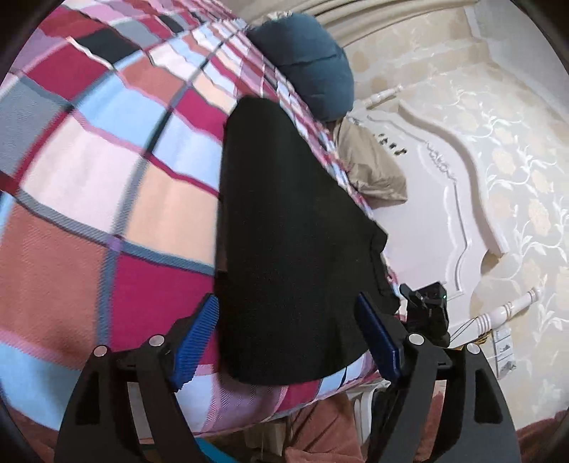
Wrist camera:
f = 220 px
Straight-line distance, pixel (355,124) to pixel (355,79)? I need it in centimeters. 71.6 cm
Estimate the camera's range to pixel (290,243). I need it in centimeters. 14.2 cm
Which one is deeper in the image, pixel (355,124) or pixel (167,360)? Pixel (355,124)
